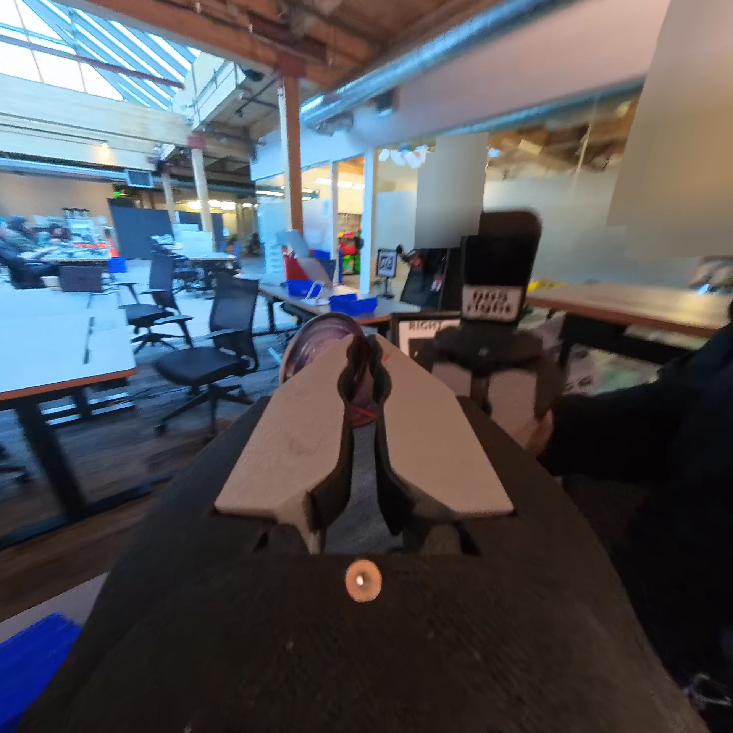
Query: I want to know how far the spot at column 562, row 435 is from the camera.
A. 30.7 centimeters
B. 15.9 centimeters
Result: A
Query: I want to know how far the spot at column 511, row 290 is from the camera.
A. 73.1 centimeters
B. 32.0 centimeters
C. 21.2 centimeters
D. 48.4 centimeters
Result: C
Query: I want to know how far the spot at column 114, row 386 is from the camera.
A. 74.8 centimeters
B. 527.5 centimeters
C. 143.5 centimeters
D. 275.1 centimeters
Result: C
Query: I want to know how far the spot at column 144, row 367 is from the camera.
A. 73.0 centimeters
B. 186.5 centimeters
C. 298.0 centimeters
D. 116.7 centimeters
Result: C
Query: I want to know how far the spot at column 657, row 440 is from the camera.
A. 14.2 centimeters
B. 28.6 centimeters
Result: B
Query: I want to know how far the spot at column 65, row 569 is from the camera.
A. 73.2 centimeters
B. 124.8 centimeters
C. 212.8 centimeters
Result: B
